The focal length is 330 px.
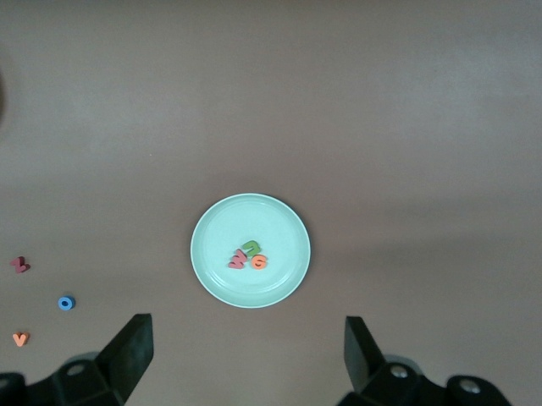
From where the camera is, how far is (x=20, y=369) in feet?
2.00

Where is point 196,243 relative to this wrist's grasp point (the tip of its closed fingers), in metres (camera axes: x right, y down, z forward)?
(-0.115, 0.005, 0.380)

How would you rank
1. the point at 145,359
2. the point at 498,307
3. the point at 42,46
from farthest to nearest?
the point at 498,307, the point at 42,46, the point at 145,359

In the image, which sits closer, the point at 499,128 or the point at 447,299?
the point at 499,128

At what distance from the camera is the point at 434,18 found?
1.649ft

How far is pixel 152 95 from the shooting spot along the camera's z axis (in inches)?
20.65

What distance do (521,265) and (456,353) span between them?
0.20m

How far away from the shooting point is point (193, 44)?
51.1 cm

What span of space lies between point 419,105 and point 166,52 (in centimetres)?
41.2

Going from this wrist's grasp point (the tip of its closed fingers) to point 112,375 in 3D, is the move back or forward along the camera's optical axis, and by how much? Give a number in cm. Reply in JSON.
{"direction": "back", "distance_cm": 5.1}

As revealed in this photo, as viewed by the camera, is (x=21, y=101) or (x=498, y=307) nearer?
(x=21, y=101)

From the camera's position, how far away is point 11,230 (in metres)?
0.56

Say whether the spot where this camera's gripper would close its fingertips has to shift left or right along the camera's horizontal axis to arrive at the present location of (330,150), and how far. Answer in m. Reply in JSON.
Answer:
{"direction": "right", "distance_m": 0.105}

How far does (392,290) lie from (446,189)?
0.20 meters

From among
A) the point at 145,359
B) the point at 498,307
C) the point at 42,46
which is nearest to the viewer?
the point at 145,359

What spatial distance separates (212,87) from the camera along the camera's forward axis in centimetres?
52.2

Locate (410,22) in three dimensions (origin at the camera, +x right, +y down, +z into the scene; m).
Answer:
(0.213, -0.283, 0.504)

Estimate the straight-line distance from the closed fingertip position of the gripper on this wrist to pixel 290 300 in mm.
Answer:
435

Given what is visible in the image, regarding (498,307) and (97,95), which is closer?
(97,95)

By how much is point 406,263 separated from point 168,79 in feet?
1.65

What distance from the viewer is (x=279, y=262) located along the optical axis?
565mm

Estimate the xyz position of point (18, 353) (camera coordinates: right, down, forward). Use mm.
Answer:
(-474, 279, 605)

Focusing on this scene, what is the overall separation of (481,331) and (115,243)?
672 mm

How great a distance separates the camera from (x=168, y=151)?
540 mm

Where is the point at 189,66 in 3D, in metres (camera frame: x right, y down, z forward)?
(-0.133, -0.219, 0.517)

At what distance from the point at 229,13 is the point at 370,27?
219mm

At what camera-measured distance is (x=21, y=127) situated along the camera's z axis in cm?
53.5
